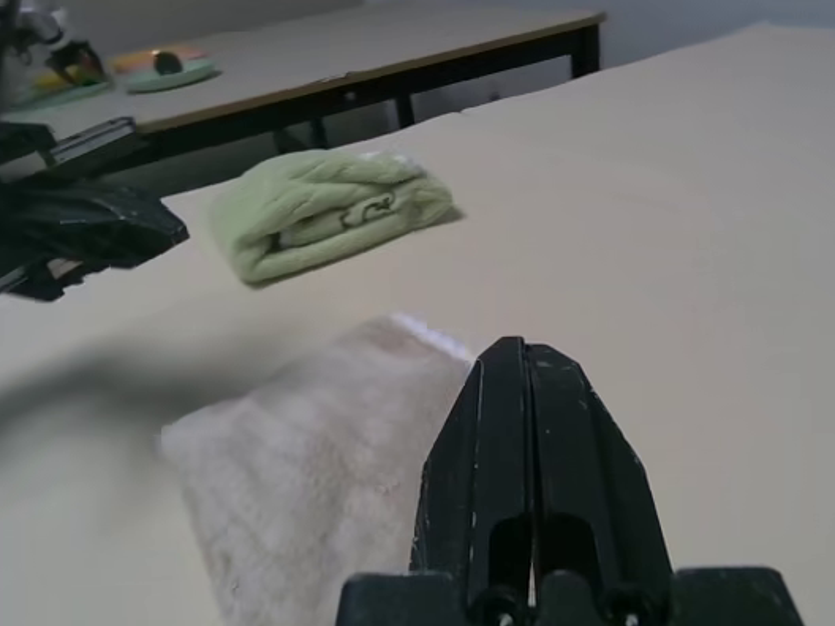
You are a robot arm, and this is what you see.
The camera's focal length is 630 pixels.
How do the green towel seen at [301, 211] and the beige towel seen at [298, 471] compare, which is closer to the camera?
the beige towel
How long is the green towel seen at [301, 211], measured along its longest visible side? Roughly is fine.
Looks like 16cm.
